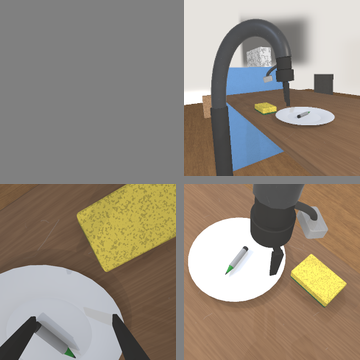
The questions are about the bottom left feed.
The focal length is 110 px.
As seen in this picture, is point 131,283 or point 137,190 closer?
point 137,190

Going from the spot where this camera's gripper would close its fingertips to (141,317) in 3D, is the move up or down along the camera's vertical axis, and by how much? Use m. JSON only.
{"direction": "down", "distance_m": 0.023}

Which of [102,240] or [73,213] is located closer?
[102,240]

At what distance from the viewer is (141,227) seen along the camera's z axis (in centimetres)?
11.8

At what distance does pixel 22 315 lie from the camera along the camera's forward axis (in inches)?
6.60

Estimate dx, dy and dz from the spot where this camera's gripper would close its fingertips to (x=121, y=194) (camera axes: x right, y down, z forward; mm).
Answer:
(48, -131, -9)

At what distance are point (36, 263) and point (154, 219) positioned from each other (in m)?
0.155

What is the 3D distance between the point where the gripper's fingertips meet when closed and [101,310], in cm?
5.5

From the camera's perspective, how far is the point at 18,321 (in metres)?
0.170

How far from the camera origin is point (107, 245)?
12.1cm

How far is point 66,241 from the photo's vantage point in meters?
0.148

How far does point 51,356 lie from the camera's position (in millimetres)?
189

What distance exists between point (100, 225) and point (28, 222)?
0.094 meters

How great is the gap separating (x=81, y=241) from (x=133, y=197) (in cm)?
7.6

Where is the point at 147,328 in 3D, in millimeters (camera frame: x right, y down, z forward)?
(102, 96, 186)

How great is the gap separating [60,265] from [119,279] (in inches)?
3.51

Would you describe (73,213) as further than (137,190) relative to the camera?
Yes

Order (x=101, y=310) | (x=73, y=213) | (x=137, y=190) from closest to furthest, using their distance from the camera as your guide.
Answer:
1. (x=137, y=190)
2. (x=73, y=213)
3. (x=101, y=310)

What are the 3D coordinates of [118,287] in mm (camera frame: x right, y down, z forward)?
(46, 24, 166)

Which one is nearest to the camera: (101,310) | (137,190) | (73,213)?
(137,190)

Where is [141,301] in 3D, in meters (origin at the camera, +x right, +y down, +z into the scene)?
(0.085, 0.046, 0.173)

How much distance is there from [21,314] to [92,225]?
0.166m

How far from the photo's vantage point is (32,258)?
15.2cm

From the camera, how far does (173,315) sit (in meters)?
0.181

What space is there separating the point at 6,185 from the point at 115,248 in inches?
41.33

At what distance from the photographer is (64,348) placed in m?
0.171
